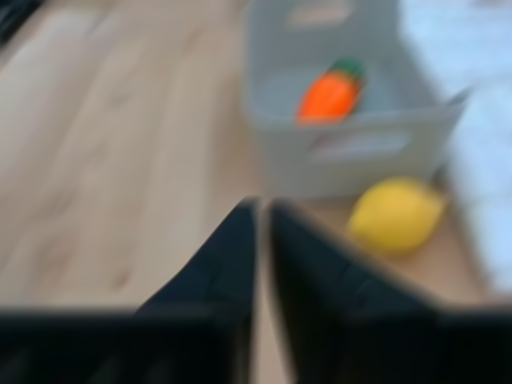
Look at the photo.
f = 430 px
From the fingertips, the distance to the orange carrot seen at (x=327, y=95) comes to 25.2 centimeters.
